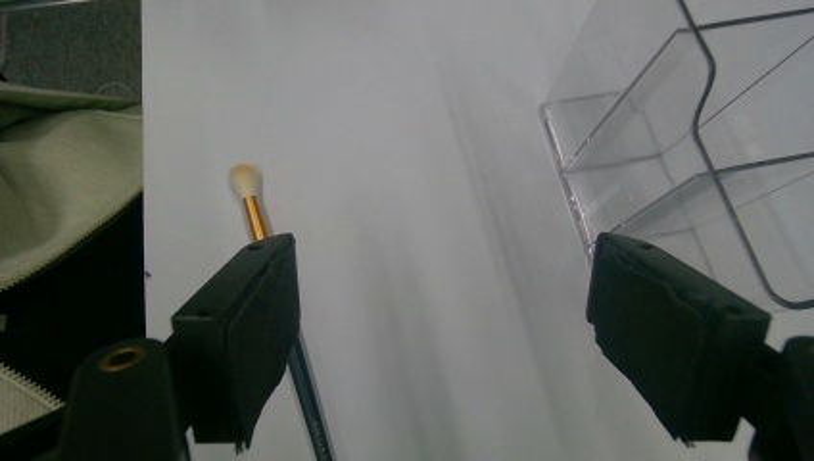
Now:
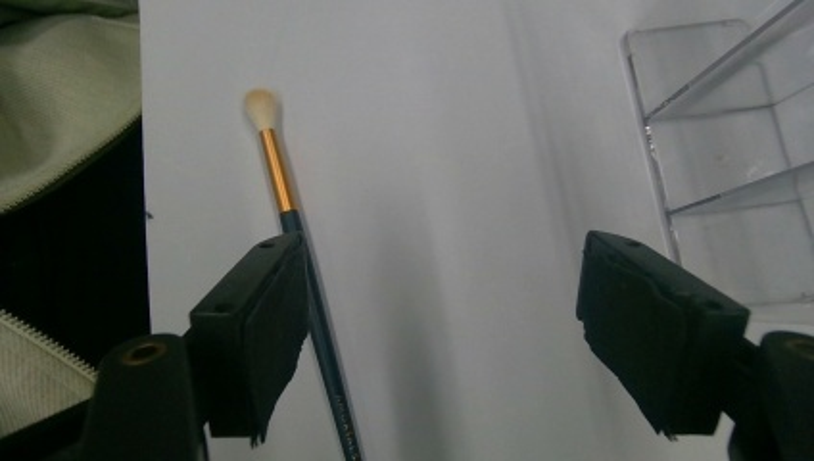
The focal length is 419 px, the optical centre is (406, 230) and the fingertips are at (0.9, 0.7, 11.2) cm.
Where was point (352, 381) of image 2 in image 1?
[327, 408]
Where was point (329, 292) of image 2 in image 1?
[306, 331]
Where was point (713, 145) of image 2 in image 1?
[619, 188]
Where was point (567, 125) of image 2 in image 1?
[500, 180]
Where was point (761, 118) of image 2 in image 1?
[653, 164]
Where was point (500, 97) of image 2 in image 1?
[444, 160]
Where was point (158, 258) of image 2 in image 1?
[155, 311]
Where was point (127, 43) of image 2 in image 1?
[129, 131]
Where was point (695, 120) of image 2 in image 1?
[603, 169]
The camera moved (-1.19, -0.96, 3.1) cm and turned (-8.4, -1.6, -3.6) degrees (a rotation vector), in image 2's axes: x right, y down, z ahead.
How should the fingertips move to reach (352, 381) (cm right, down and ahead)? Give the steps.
Match in image 1: (327, 408)
Lens distortion: small
With the camera's turn undone = (327, 408) rotated by (8.4, 1.6, 3.6) degrees = (334, 334)
Shift in y = 334 − 381 = -47 px
Pixels from centre = 334 − 230 = 104 px
Depth = (focal length × move down − pixels from centre × move ahead) / shift = (419 × (-0.96) − 104 × 3.1) / (-47) = (-402.24 − 322.4) / (-47) = -724.64 / (-47) = 15.4 cm
Right of the camera = (x − centre x) × depth / focal length = (352 − 406) × 15.4 / 419 = -2.0 cm
Down from the camera = (y − centre y) × depth / focal length = (381 − 230) × 15.4 / 419 = 5.5 cm
Offset = (right, down, depth) − fingertips = (-2.0, 5.5, 15.4) − (0.9, 0.7, 11.2) = (-2.9, 4.8, 4.2) cm
Is that point where the fingertips would close? no
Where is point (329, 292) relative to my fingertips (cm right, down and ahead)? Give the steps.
Match in image 1: (306, 331)
Lens distortion: small
With the camera's turn undone = (306, 331) rotated by (8.4, 1.6, 3.6) degrees = (316, 262)
Shift in y = 262 − 292 = -30 px
Pixels from centre = 262 − 230 = 32 px
Depth = (focal length × move down − pixels from centre × move ahead) / shift = (419 × (-0.96) − 32 × 3.1) / (-30) = (-402.24 − 99.2) / (-30) = -501.44 / (-30) = 16.7 cm
Right of the camera = (x − centre x) × depth / focal length = (329 − 406) × 16.7 / 419 = -3.1 cm
Down from the camera = (y − centre y) × depth / focal length = (292 − 230) × 16.7 / 419 = 2.5 cm
Offset = (right, down, depth) − fingertips = (-3.1, 2.5, 16.7) − (0.9, 0.7, 11.2) = (-4.0, 1.8, 5.5) cm
Is that point where the fingertips would close? no
